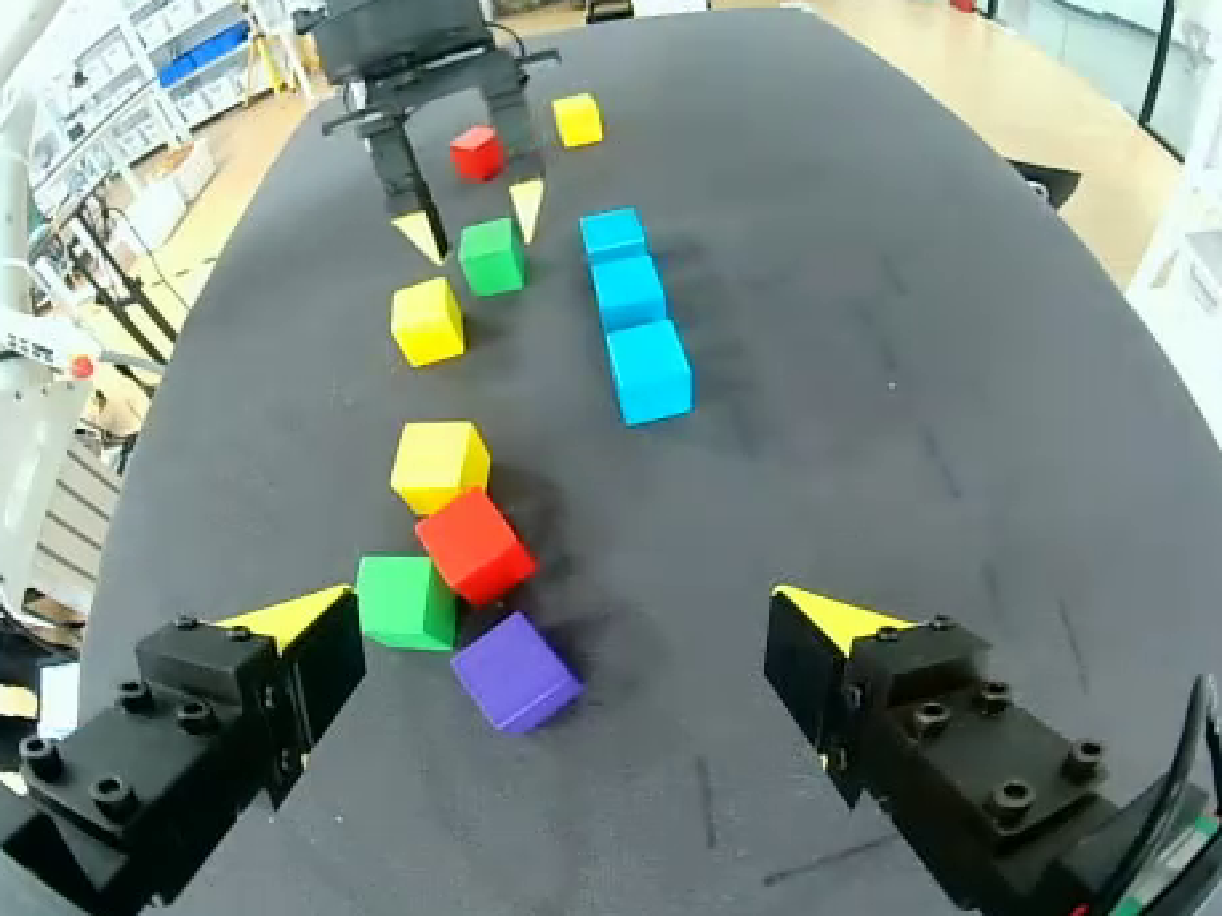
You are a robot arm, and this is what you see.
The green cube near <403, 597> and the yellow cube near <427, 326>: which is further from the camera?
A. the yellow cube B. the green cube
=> A. the yellow cube
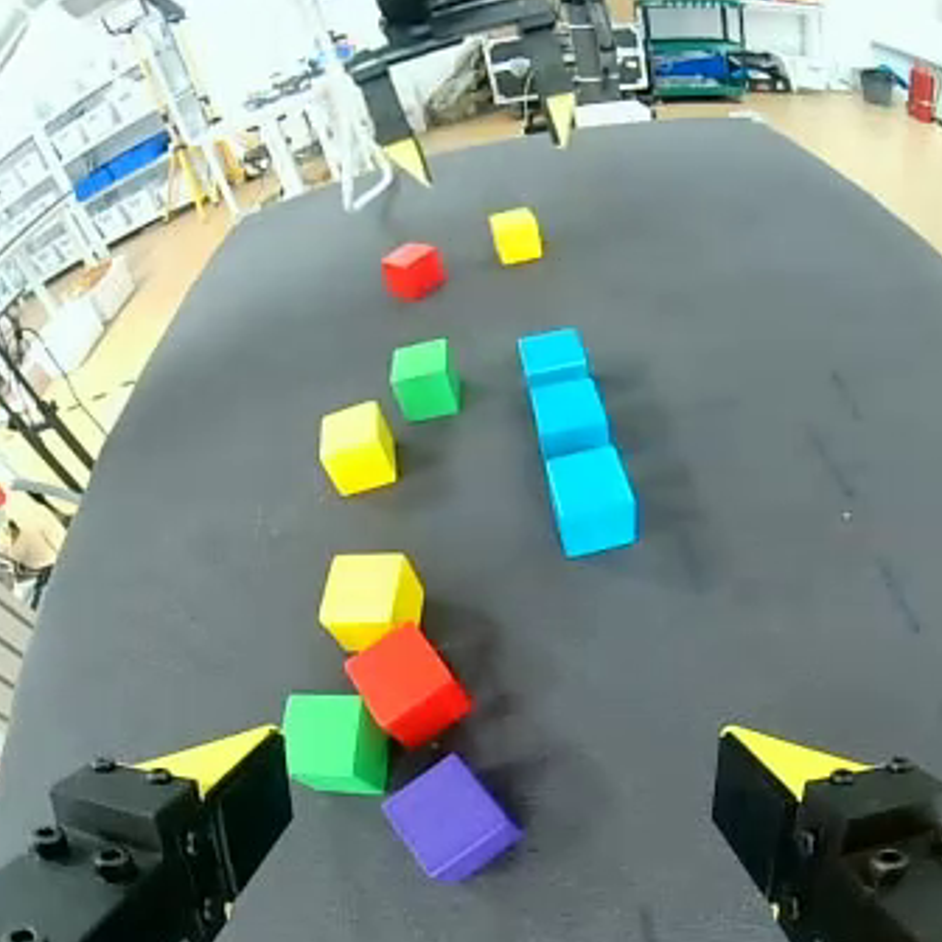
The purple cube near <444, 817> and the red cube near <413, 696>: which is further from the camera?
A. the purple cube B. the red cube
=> B. the red cube
